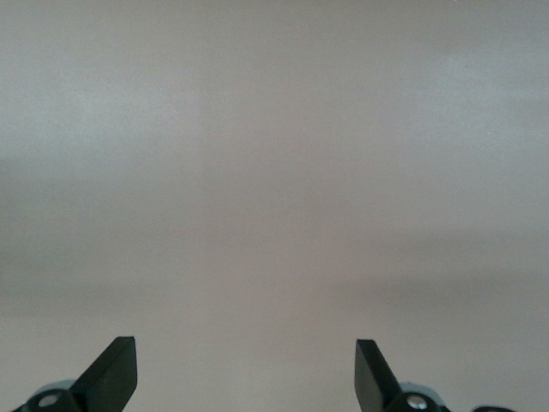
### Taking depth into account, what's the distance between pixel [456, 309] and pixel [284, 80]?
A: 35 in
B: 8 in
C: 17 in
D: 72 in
C

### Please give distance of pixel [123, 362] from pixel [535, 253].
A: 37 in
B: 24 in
B

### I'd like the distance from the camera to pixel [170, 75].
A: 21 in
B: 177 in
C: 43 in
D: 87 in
A

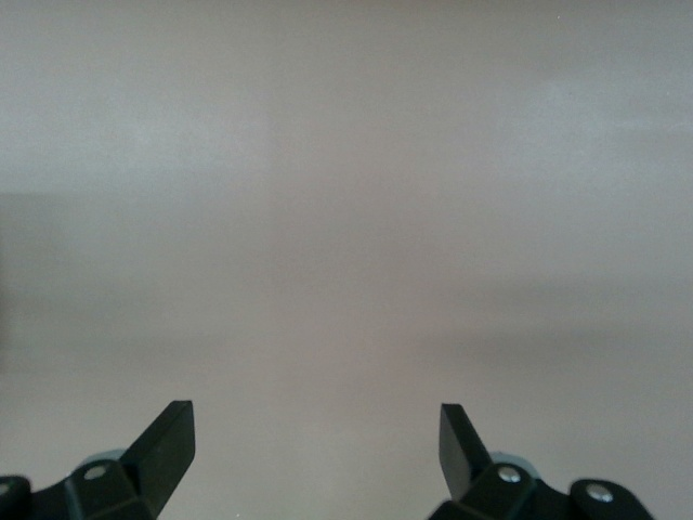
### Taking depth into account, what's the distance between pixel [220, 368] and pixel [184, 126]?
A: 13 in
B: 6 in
A

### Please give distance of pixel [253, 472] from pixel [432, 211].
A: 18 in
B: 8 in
A

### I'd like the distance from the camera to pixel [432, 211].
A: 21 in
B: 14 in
A

